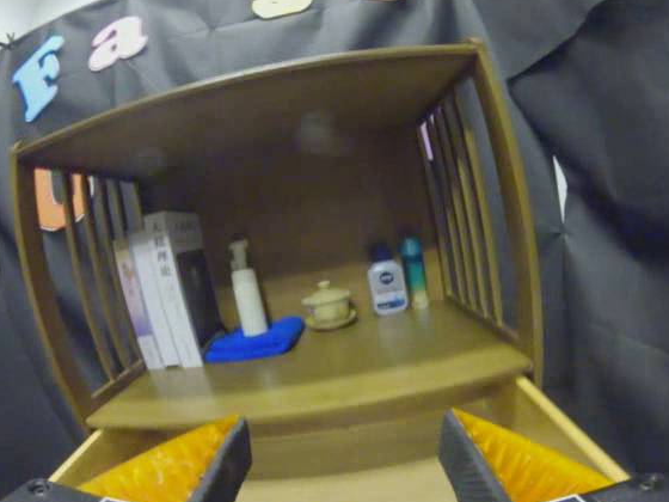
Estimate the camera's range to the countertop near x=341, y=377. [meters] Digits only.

0.438

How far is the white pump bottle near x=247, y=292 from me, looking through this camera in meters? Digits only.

0.645

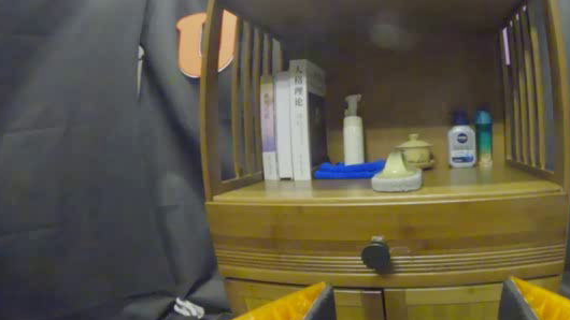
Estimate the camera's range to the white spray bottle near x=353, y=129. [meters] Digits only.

0.761

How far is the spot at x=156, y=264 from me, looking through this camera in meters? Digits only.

1.339

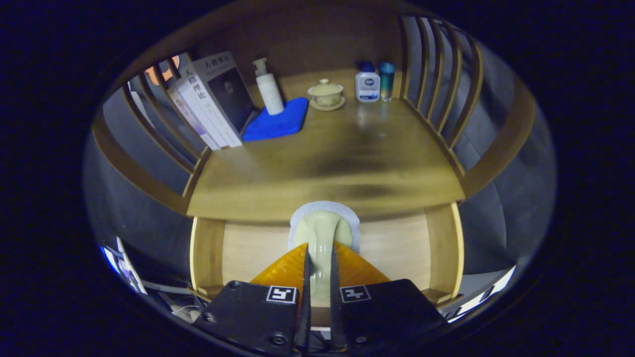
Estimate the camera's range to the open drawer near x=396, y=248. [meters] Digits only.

0.267

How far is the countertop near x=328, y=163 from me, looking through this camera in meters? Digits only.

0.258

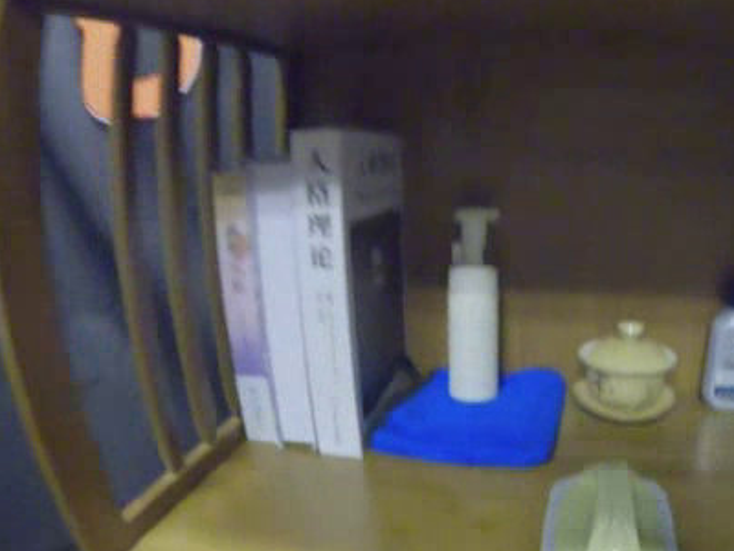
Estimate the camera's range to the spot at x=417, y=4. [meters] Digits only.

0.374

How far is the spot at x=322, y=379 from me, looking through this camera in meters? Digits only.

0.421

